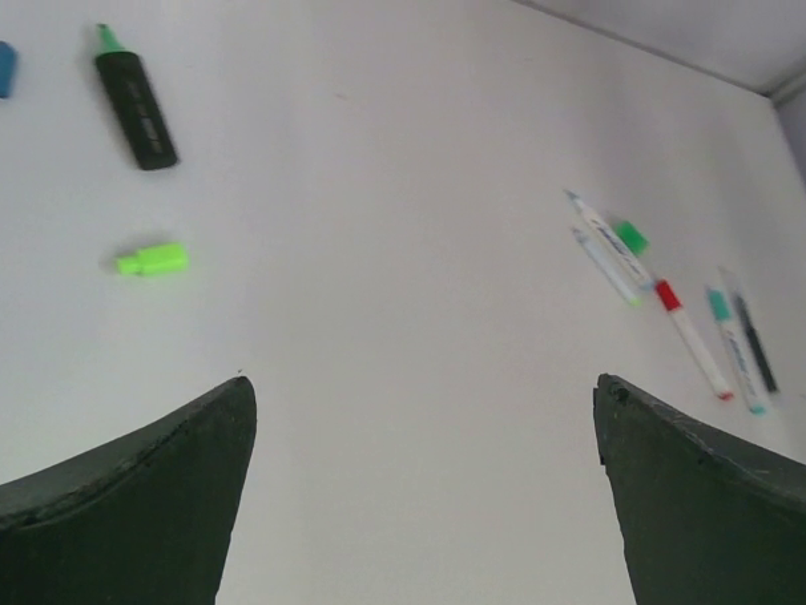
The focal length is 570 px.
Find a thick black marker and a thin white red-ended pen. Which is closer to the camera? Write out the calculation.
Thick black marker: pixel (136, 109), depth ≈ 33.8 cm
Thin white red-ended pen: pixel (694, 343), depth ≈ 52.3 cm
Depths: 33.8 < 52.3
Closer to the camera: thick black marker
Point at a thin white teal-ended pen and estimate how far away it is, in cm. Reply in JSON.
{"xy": [736, 351], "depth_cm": 54.9}
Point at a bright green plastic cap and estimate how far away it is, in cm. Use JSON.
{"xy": [153, 259], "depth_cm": 31.8}
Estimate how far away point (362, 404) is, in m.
0.355
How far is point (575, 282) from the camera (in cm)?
48.0
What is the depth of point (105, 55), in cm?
33.8
